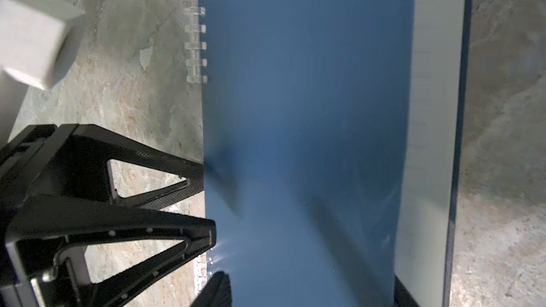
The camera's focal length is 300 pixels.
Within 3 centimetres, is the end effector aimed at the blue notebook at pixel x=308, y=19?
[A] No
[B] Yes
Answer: [A]
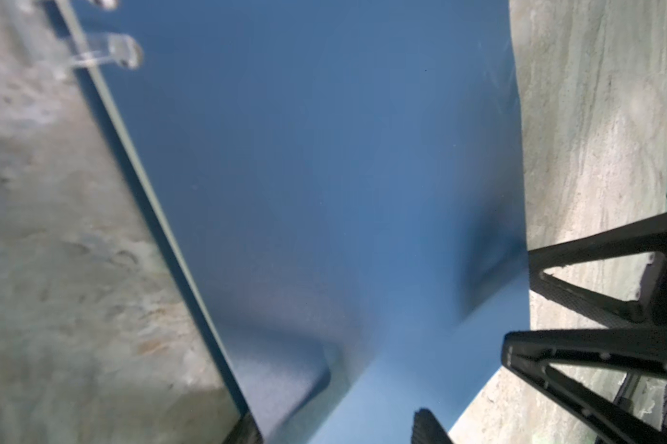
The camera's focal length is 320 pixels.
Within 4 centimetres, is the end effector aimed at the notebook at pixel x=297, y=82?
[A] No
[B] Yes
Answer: [A]
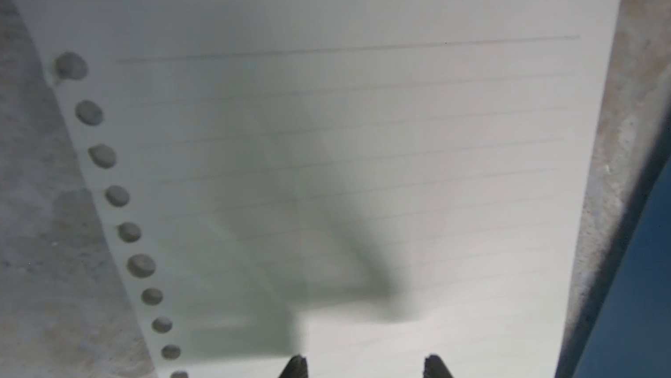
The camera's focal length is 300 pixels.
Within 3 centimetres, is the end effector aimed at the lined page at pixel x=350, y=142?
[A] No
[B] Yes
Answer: [A]
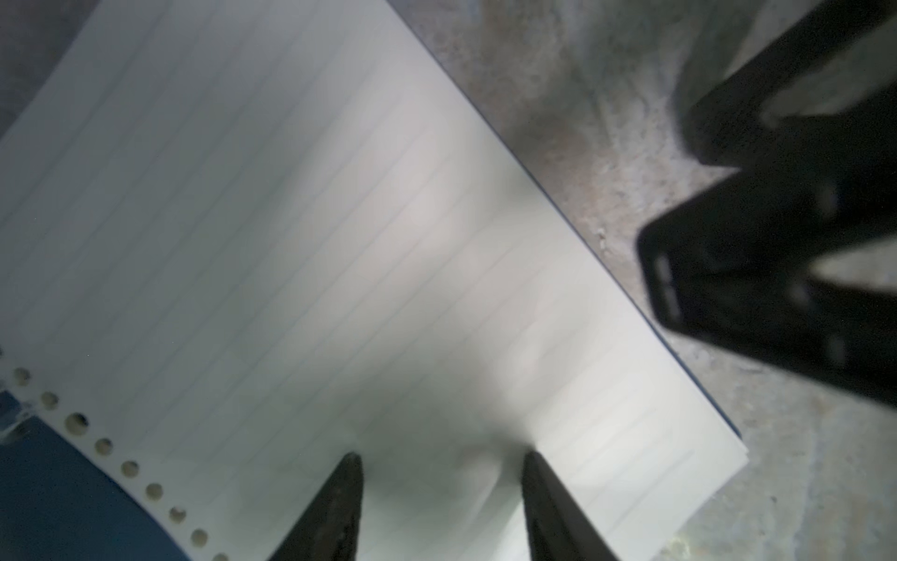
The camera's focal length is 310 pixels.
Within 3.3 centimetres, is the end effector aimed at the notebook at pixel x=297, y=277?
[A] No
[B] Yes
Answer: [A]
